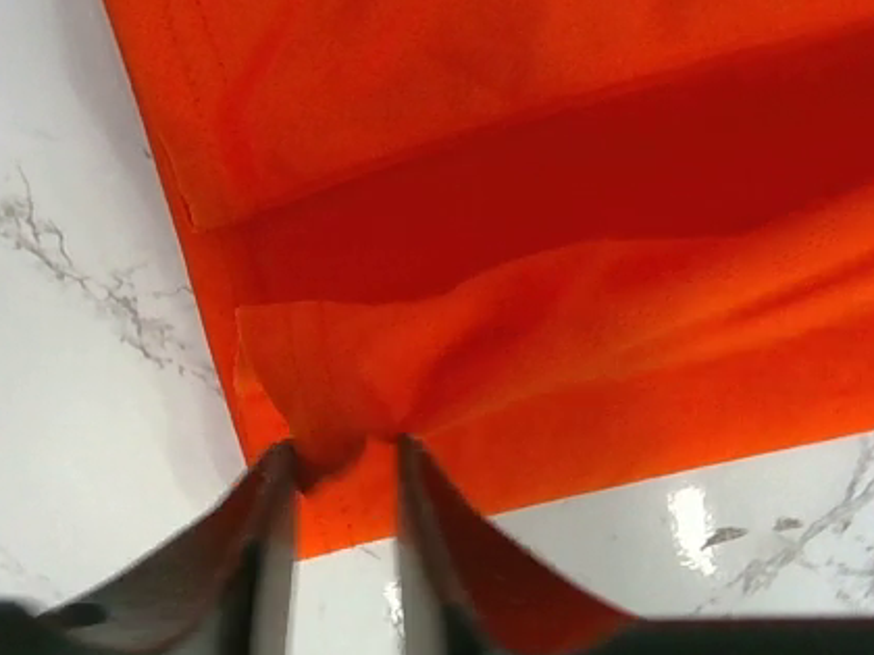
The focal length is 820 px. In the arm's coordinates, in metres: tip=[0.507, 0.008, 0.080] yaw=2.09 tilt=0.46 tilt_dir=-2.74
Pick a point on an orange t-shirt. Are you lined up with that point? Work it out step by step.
Orange t-shirt: pixel (548, 59)
Spot straight below the gripper: (341, 454)
Gap right in the image ~ 0.047 m
Gap up in the image ~ 0.064 m
Image right, in the arm's axes = (cos(yaw), sin(yaw)) = (cos(2.09), sin(2.09)) = (-0.496, 0.868)
Image up, in the arm's axes = (-sin(yaw), cos(yaw)) = (-0.868, -0.496)
Move = gap right * image right + gap up * image up = 0.047 * (-0.496, 0.868) + 0.064 * (-0.868, -0.496) = (-0.079, 0.009) m
New position = tip + move = (0.507, 0.008) + (-0.079, 0.009) = (0.428, 0.017) m
Length of the move = sqrt((-0.079)**2 + 0.009**2) = 0.080 m
Lined up (within 0.02 m)? 0.080 >= 0.02, so no
